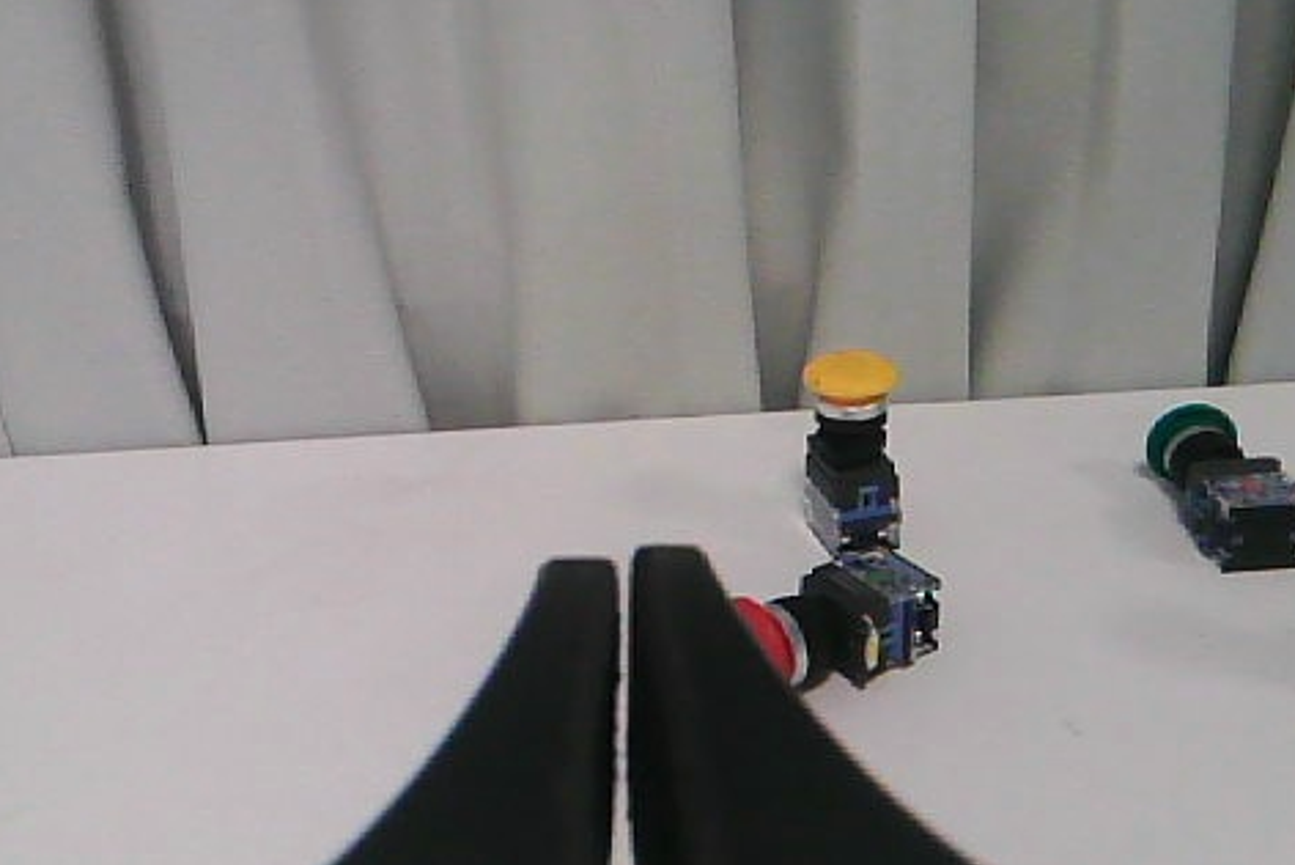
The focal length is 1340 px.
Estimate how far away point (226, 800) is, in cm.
43.4
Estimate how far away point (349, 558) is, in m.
0.57
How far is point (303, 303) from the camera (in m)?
0.66
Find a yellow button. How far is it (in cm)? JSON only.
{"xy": [854, 377], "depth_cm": 52.8}
